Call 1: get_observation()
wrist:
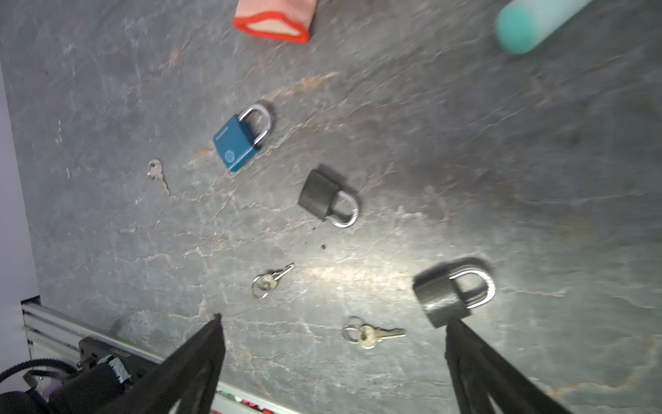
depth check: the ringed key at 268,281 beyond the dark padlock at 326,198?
yes
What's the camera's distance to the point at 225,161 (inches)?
8.5 inches
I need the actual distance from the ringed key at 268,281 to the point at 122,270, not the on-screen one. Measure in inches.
9.8 inches
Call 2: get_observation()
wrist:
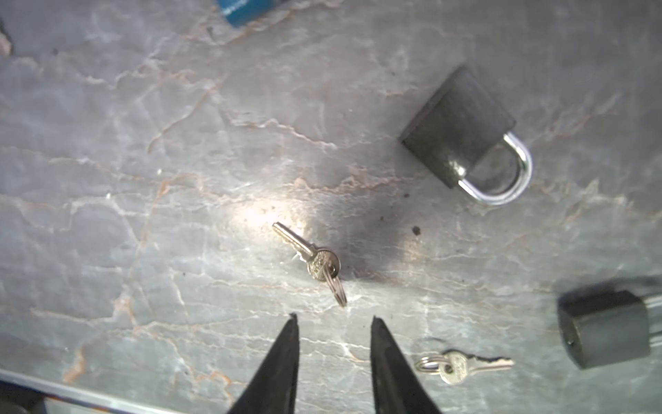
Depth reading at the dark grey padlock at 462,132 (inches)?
3.3 inches
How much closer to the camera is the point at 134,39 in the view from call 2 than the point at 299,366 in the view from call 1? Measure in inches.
5.2 inches
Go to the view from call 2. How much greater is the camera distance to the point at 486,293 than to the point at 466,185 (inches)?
0.8 inches
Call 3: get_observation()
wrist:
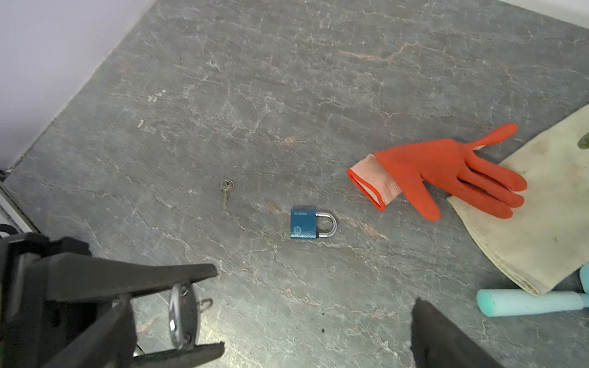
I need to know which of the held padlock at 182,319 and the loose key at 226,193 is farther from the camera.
the loose key
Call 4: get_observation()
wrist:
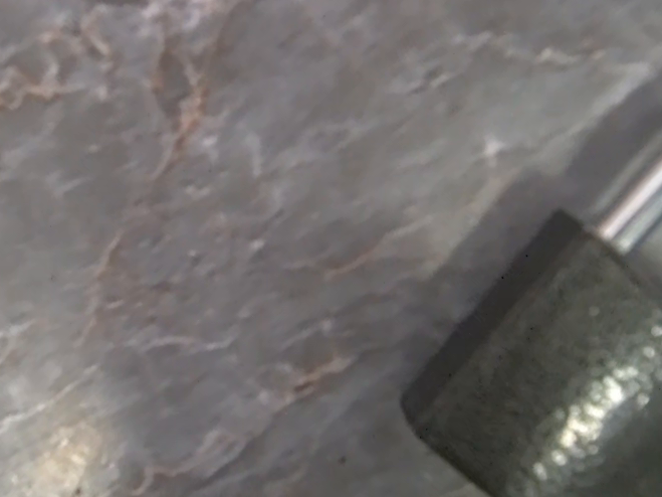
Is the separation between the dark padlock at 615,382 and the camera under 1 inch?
no
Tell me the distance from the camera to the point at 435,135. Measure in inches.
3.2 inches
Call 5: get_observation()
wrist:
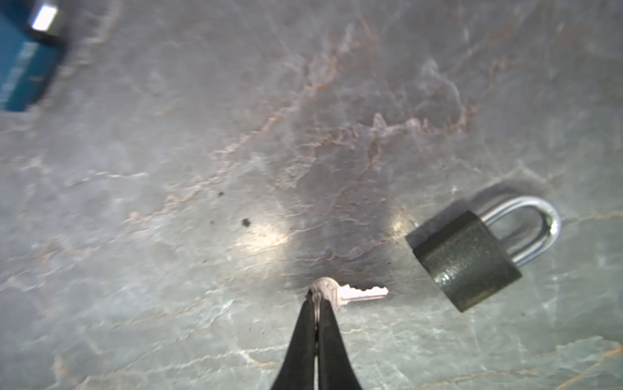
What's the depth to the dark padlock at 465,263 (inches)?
3.4 inches
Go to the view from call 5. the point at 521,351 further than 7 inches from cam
no
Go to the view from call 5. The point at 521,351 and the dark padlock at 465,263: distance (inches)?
2.6 inches
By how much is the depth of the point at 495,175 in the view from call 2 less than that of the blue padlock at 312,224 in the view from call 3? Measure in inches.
11.4 inches
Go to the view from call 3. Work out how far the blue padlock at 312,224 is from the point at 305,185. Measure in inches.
2.2 inches
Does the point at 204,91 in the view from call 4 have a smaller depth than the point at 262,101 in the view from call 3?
yes
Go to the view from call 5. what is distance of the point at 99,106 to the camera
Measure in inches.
3.9 inches
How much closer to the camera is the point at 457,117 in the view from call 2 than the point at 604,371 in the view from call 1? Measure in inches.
2.4 inches
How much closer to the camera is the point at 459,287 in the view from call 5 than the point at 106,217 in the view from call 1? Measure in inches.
9.3 inches
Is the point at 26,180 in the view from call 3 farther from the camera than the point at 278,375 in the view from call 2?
yes
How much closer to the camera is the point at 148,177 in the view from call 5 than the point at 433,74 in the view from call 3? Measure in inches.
13.1 inches
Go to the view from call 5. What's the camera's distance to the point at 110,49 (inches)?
3.6 inches
